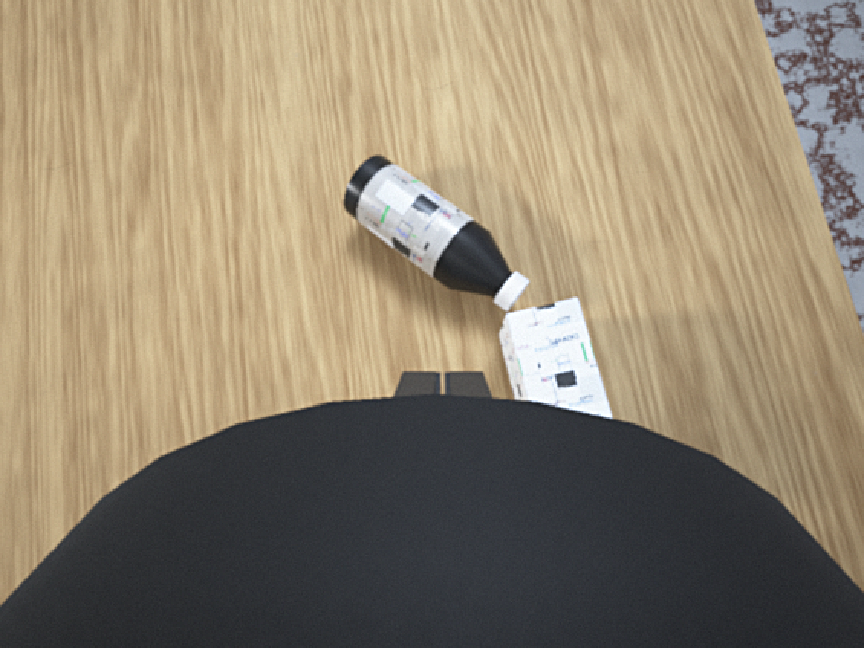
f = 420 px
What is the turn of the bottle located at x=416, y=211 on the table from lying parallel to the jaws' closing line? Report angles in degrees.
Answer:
approximately 39 deg
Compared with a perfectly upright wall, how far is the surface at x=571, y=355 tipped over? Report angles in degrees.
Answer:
approximately 90 deg
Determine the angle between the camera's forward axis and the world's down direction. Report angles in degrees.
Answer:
approximately 12 deg
